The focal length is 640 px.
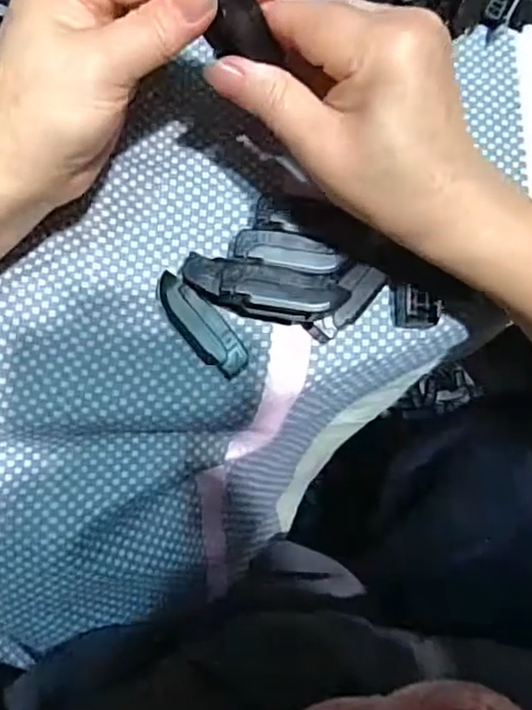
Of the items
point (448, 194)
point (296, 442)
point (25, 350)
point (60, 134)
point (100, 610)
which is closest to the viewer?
point (60, 134)

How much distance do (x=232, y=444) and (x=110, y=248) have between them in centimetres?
11.9

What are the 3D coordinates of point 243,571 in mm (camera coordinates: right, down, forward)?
(-16, 140, 434)

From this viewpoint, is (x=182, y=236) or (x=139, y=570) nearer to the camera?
(x=182, y=236)

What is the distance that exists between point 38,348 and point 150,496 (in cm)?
10.9

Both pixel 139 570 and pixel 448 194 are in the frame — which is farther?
pixel 139 570

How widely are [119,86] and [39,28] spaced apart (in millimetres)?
32

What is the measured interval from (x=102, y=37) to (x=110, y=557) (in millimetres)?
265

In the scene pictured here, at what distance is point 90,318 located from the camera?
0.952 feet

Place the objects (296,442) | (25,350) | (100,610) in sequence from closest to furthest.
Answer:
1. (25,350)
2. (100,610)
3. (296,442)

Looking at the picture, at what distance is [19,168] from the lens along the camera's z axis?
0.679 ft

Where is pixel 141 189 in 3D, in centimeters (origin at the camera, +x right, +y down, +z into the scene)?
(-6.1, -8.1, 30.3)

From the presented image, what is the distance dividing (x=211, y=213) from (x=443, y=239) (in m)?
0.12

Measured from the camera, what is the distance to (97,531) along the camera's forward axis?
0.35 metres

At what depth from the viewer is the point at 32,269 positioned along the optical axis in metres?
0.29

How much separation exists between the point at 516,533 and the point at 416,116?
26.6 centimetres

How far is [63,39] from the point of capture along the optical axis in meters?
0.20

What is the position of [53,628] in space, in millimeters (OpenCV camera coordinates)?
(-113, 142, 344)

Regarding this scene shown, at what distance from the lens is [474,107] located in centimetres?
33.0

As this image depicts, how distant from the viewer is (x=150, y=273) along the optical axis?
298 mm

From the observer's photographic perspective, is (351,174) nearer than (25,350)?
Yes

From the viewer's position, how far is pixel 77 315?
0.949 ft

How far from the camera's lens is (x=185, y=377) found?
0.29m
